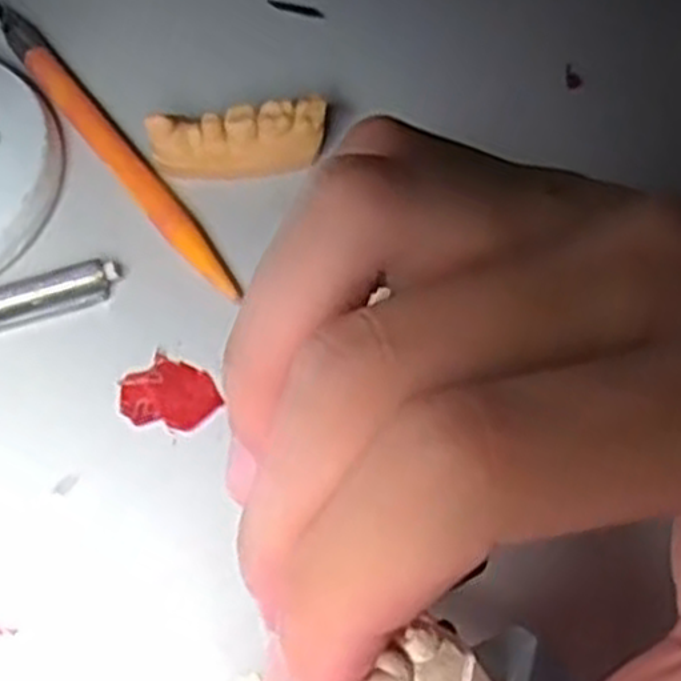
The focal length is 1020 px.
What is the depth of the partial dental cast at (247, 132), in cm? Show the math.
Endpoints: (150, 153), (325, 131)
Actual size ≈ 5.0 cm
Size in the image = √((325 - 150)² + (153 - 131)²) = 176 px
Depth = focal length · actual size / size in the image = 1020 · 5.0 / 176 = 29.0 cm
